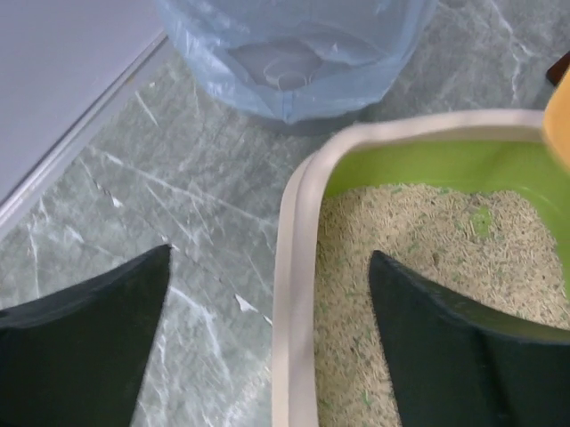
Query: Find the depth of point (58,100). [centimetres]
Result: 40.9
Query: I want to know how far point (248,135) is from the camera. [centimetres]
Result: 41.2
Query: which of point (27,157) and point (256,414) does the camera see from farther away
Result: point (27,157)
Query: Estimate the true distance between point (64,148) and point (58,100). [centimetres]
Result: 5.9
